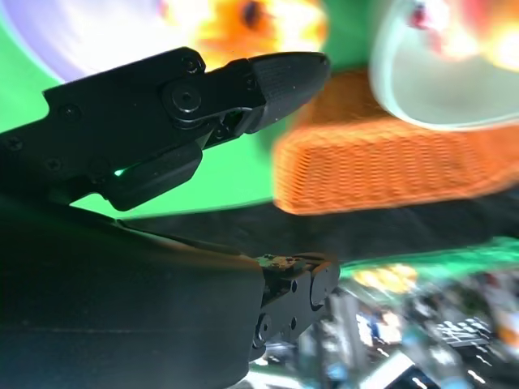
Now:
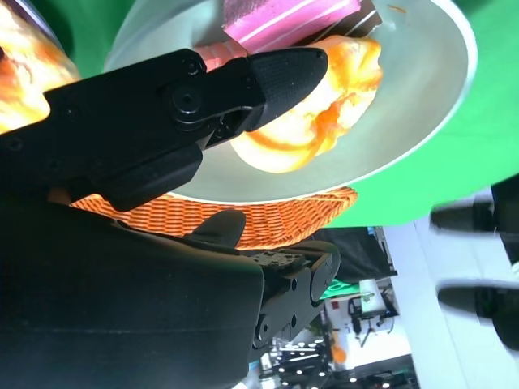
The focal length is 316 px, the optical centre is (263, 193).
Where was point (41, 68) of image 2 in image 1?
[313, 17]
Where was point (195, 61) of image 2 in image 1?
on the gripper
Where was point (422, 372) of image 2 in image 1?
out of view
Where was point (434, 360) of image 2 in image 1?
out of view
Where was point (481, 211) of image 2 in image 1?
out of view
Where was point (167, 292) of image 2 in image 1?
on the gripper
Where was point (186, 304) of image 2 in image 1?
on the gripper
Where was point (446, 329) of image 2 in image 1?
out of view
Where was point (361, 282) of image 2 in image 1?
out of view
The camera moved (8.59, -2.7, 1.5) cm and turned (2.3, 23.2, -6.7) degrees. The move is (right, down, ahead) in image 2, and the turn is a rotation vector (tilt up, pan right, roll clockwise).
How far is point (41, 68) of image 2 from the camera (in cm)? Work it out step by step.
Same point in image 1: (313, 17)
Lens distortion: small
Corrected for the turn = (313, 17) rotated by (-2.3, -23.2, 6.7) degrees = (203, 32)
Shift in x = 203 - 41 = 162 px
Pixels from centre = 203 - 263 = -60 px
Depth = (focal length · move right - pixels from centre · move ahead) / shift = (316 · 8.59 - (-60) · 1.5) / 162 = (2714.44 - (-90)) / 162 = 2804.44 / 162 = 17.3 cm
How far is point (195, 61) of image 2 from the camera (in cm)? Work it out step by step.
Same point in image 1: it moves with the camera, so can't triangulate
Estimated depth ≈ 8.1 cm
